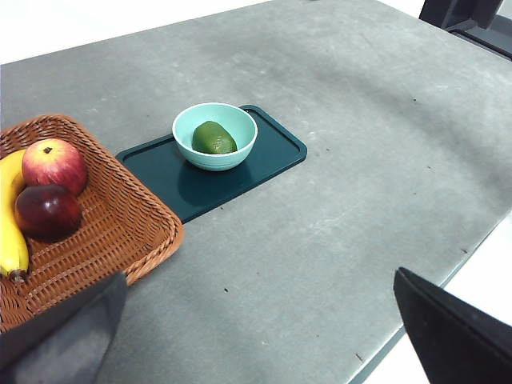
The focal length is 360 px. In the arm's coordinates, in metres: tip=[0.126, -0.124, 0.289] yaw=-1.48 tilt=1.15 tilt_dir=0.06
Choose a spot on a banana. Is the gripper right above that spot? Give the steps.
Banana: pixel (10, 231)
Going straight down, the gripper lands: below the picture
Gap right in the picture ≈ -0.260 m
Gap up in the picture ≈ 0.182 m
Picture right, in the arm's axes = (cos(yaw), sin(yaw)) = (cos(-1.48), sin(-1.48)) = (0.091, -0.996)
Picture up, in the arm's axes = (-sin(yaw), cos(yaw)) = (0.996, 0.091)
Move = gap right · picture right + gap up · picture up = -0.260 · (0.091, -0.996) + 0.182 · (0.996, 0.091) = (0.158, 0.276) m
Goal = tip + move = (0.126, -0.124) + (0.158, 0.276) = (0.284, 0.152) m
Length of the move = √(0.158² + 0.276²) = 0.318 m
Lined up (within 0.02 m)? 0.318 ≥ 0.02, so no
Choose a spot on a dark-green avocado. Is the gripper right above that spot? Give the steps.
Dark-green avocado: pixel (213, 138)
Going straight down, the gripper lands: below the picture
Gap right in the picture ≈ -0.058 m
Gap up in the picture ≈ 0.365 m
Picture right, in the arm's axes = (cos(yaw), sin(yaw)) = (cos(-1.48), sin(-1.48)) = (0.091, -0.996)
Picture up, in the arm's axes = (-sin(yaw), cos(yaw)) = (0.996, 0.091)
Move = gap right · picture right + gap up · picture up = -0.058 · (0.091, -0.996) + 0.365 · (0.996, 0.091) = (0.358, 0.091) m
Goal = tip + move = (0.126, -0.124) + (0.358, 0.091) = (0.484, -0.033) m
Length of the move = √(0.358² + 0.091²) = 0.369 m
Lined up (within 0.02 m)? 0.369 ≥ 0.02, so no
